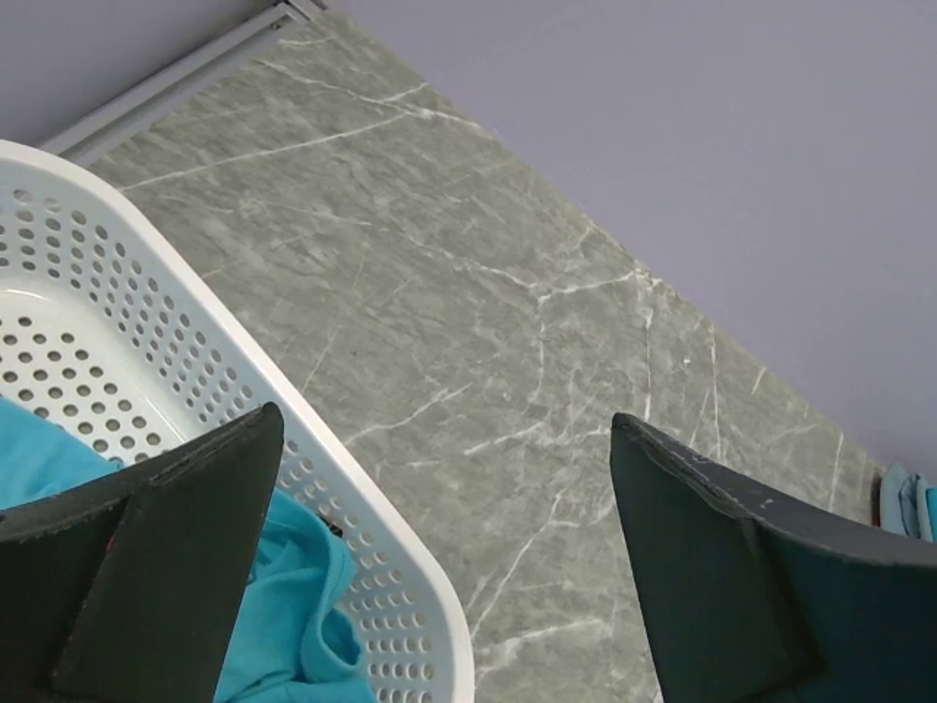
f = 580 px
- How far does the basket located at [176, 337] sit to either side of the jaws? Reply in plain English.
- The side offset from the fingertips to the basket located at [176, 337] works out to 142 mm left.
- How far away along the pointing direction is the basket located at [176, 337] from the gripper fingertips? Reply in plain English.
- To be level with the basket located at [176, 337], the gripper must still advance 107 mm.
